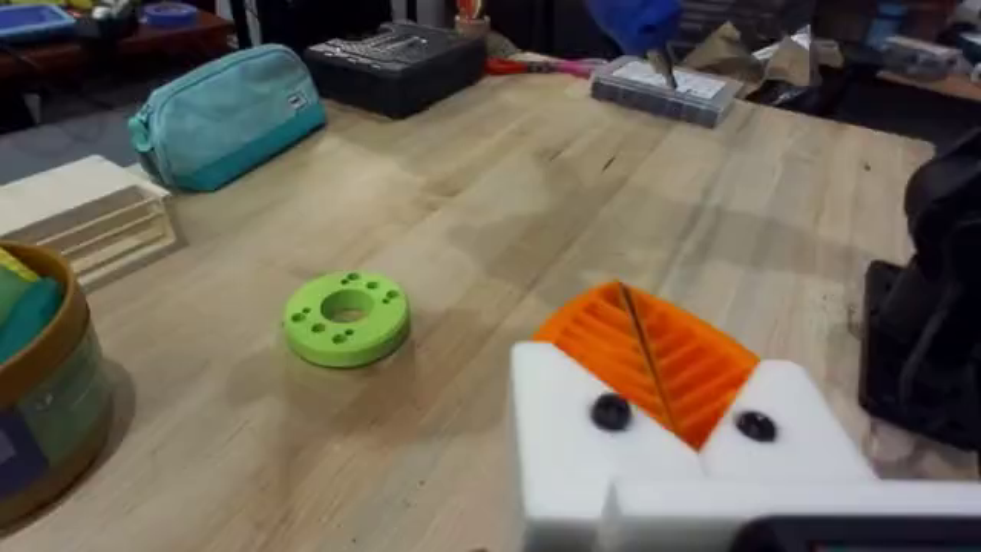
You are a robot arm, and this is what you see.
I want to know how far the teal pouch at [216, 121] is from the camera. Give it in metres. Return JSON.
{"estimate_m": 0.556}
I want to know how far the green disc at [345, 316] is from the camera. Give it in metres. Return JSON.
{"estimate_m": 0.421}
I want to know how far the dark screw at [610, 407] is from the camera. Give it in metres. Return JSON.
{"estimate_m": 0.114}
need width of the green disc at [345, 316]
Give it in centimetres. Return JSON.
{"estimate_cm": 8.6}
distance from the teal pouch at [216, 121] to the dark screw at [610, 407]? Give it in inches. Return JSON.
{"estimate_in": 22.2}
